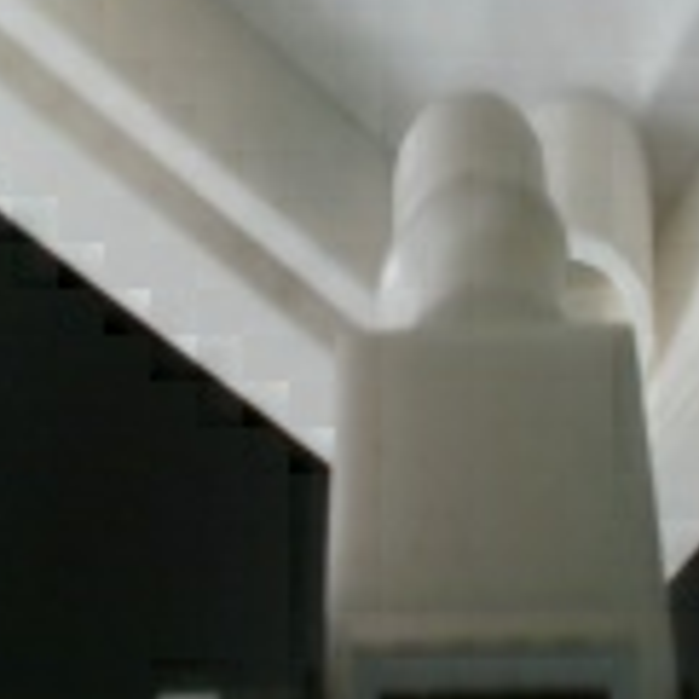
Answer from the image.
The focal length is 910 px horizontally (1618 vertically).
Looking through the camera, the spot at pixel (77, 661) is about 32.2cm away.
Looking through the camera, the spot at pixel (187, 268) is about 19.6cm away.
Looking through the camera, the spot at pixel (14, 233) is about 23.7cm away.
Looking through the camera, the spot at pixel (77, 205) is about 19.7cm away.
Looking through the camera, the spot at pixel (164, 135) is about 18.1cm away.
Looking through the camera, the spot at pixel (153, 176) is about 19.5cm away.
